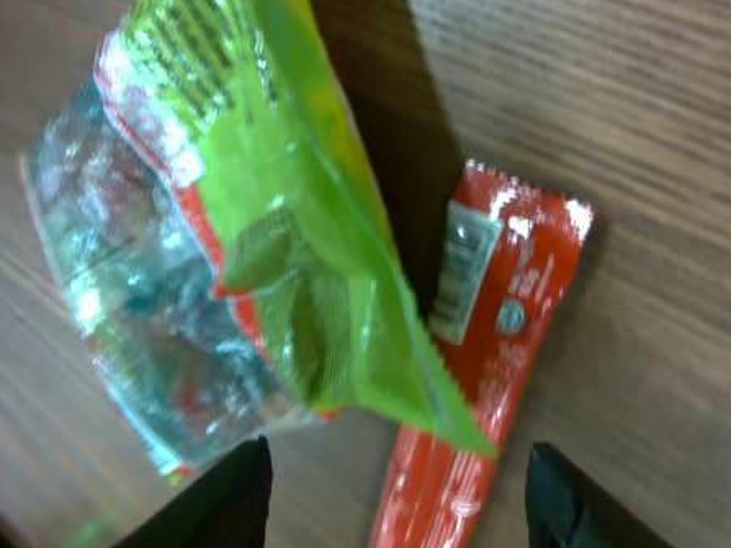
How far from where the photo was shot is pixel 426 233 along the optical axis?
0.140m

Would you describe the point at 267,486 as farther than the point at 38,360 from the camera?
No

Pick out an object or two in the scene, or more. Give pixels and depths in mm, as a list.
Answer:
- red stick packet (493, 363): 129 mm
- green snack bag (264, 224): 131 mm

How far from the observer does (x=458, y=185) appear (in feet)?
0.424

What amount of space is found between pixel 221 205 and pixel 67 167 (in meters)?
0.062

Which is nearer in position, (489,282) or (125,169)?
(489,282)

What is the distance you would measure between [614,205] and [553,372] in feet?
0.145

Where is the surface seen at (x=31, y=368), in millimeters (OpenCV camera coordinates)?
(-166, 47, 273)

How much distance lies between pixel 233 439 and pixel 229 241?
7.3 centimetres

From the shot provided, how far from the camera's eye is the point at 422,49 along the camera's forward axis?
0.128 metres

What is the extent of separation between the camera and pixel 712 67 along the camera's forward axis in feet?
0.325

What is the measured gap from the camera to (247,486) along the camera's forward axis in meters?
0.082

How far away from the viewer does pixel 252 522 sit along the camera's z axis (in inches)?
3.38

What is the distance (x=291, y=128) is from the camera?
117 millimetres

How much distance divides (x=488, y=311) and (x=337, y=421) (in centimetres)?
7.2

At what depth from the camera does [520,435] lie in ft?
0.462

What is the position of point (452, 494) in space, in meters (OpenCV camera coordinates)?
(0.024, 0.062, 0.147)

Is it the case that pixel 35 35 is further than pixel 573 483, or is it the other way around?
pixel 35 35
